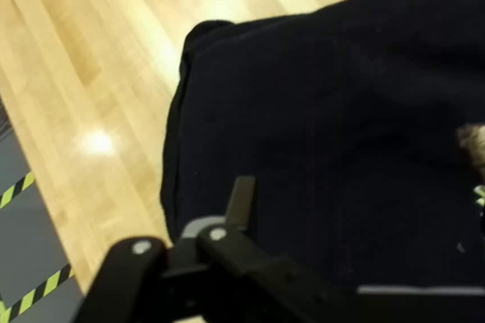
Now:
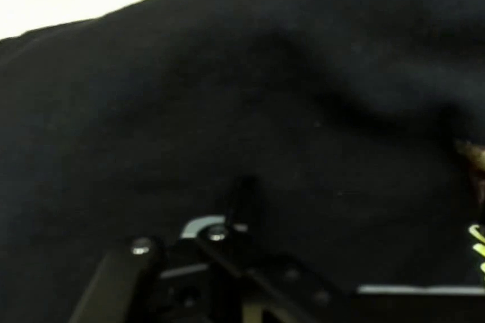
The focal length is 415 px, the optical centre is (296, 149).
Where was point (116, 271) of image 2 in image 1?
on the gripper
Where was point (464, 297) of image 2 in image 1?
on the gripper
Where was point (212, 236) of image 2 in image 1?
on the gripper
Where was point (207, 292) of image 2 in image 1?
on the gripper
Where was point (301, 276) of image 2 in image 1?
on the gripper
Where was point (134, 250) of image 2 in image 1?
on the gripper
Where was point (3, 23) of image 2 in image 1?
out of view
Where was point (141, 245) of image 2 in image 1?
on the gripper
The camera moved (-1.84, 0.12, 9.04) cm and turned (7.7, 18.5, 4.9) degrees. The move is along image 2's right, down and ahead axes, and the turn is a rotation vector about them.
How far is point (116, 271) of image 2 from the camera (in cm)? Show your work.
Match in image 1: it moves with the camera, so can't triangulate
Estimated depth ≈ 9.6 cm
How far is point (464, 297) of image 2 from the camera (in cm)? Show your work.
Match in image 1: it moves with the camera, so can't triangulate
Estimated depth ≈ 9.4 cm
